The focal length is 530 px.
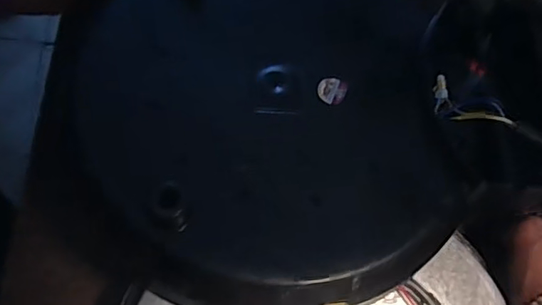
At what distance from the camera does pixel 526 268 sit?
1.306 feet

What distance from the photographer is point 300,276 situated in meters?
0.348

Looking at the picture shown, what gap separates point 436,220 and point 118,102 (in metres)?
0.239

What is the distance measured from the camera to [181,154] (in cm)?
37.0

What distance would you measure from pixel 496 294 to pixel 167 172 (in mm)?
271

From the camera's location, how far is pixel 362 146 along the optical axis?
0.393 metres

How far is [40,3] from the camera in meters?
0.487

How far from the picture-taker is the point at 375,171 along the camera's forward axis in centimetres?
38.5

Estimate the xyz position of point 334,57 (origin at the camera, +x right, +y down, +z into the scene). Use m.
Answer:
(0.050, -0.076, 0.431)

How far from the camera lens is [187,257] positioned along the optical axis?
348 mm

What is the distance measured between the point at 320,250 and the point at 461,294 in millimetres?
134

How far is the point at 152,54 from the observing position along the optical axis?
404 mm

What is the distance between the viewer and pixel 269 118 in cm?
39.7

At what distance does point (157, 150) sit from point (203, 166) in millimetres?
34

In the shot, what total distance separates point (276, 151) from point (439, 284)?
16.6 cm

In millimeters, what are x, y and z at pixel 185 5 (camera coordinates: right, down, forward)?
(-71, -121, 438)

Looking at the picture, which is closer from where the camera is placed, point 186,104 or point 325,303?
point 325,303

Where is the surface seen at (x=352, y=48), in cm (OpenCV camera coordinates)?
(6.5, -8.4, 43.6)

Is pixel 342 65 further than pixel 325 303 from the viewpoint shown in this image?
Yes

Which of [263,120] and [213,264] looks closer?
[213,264]
